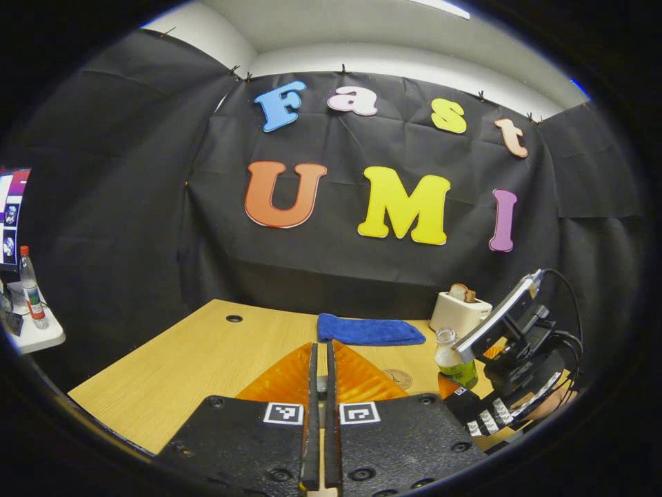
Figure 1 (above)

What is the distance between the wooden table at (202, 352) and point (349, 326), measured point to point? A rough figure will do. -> 433 millimetres.
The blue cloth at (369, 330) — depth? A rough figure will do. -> 629 millimetres.
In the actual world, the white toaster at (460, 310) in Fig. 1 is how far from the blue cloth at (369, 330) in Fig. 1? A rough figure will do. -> 291 millimetres.
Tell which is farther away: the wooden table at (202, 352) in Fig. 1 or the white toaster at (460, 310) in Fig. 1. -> The white toaster.
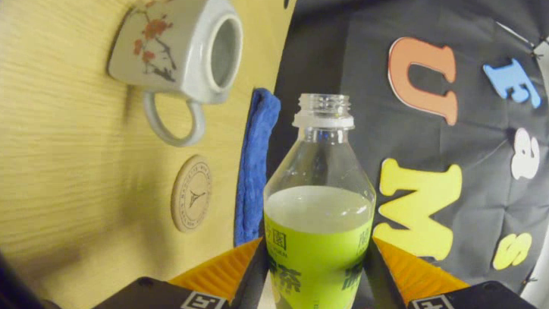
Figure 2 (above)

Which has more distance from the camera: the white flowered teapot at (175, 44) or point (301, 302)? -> Point (301, 302).
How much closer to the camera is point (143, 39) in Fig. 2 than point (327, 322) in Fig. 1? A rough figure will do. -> 553 millimetres.
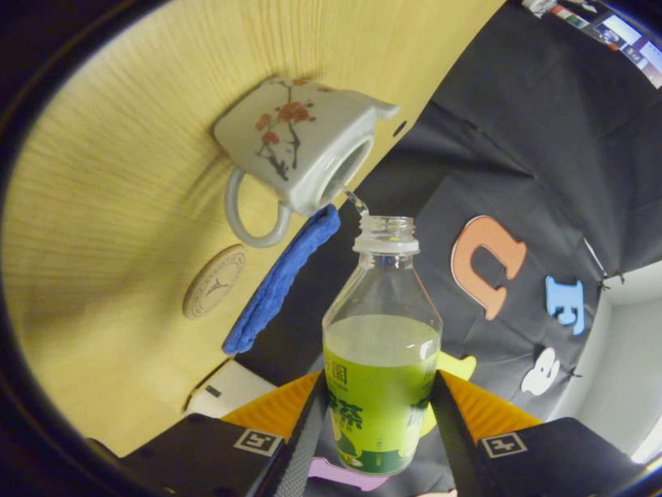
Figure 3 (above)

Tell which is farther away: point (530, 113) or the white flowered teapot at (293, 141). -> Point (530, 113).
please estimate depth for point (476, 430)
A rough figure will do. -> 59 millimetres.
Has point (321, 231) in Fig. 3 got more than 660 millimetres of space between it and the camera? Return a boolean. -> False
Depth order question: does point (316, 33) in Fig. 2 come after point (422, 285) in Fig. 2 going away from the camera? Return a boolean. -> True
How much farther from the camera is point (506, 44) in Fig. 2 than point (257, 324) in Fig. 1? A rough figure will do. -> 112 millimetres.
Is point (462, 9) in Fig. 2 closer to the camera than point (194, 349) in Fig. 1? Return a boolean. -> False
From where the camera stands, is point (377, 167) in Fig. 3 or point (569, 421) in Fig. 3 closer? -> Point (569, 421) in Fig. 3.
